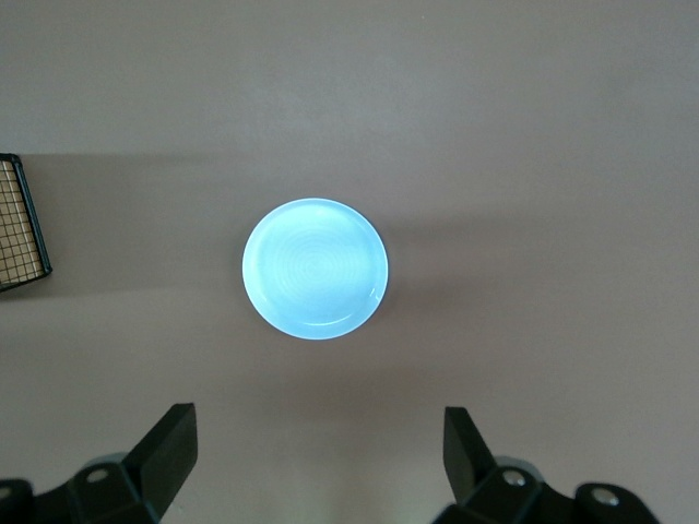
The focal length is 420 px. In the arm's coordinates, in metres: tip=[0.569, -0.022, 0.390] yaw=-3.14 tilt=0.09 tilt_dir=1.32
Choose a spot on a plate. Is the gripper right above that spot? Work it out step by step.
Plate: pixel (314, 257)
Going straight down, the gripper lands at: (347, 249)
Error right in the image ≈ -0.044 m
Error up in the image ≈ -0.010 m
Image right, in the arm's axes = (cos(yaw), sin(yaw)) = (cos(-3.14), sin(-3.14)) = (-1.000, -0.002)
Image up, in the arm's axes = (-sin(yaw), cos(yaw)) = (0.002, -1.000)
Move = error right × image right + error up × image up = -0.044 × (-1.000, -0.002) + (-0.010) × (0.002, -1.000) = (0.044, 0.010) m
Target = tip + move = (0.569, -0.022) + (0.044, 0.010) = (0.613, -0.012) m
Distance to move = √(0.044² + 0.010²) = 0.045 m
Lined up (within 0.02 m)? 0.045 ≥ 0.02, so no
